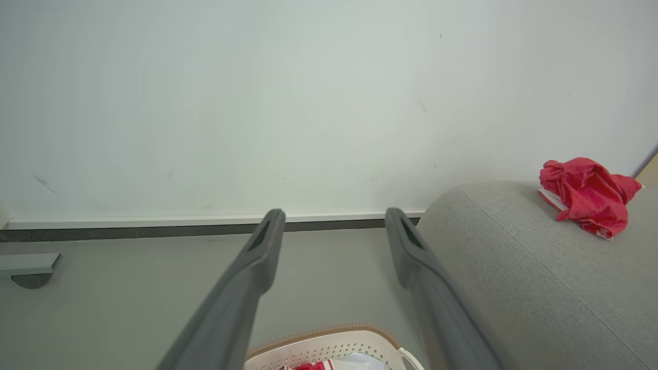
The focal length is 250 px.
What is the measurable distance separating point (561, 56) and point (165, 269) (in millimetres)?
1252

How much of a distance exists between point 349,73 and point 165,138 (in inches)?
17.70

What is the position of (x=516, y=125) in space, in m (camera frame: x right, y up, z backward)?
(0.618, 0.236, -0.808)

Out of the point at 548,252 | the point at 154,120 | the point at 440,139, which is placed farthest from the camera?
the point at 440,139

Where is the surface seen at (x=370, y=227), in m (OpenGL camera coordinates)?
(0.152, -0.113, -0.911)

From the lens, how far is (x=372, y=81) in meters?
0.610

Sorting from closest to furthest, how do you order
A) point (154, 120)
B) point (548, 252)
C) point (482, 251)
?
point (548, 252) < point (482, 251) < point (154, 120)

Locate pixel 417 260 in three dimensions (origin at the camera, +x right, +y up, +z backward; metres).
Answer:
(0.028, -0.020, -0.079)

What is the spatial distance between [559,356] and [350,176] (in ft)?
1.888

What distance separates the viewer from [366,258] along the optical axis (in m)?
0.787

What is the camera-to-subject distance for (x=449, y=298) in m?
0.067

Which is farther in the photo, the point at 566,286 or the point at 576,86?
the point at 576,86

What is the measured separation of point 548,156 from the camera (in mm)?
940

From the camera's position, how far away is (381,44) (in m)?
0.566

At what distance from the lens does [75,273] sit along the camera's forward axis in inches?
22.22

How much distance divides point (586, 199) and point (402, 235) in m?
0.563

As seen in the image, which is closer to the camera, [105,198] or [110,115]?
[110,115]

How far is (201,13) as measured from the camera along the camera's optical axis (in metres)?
0.453

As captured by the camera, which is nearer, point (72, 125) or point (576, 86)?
point (72, 125)

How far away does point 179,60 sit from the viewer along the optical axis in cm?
48.6

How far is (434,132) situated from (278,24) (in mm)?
509

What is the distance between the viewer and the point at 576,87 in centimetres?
77.7

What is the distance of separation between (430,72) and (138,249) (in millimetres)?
895
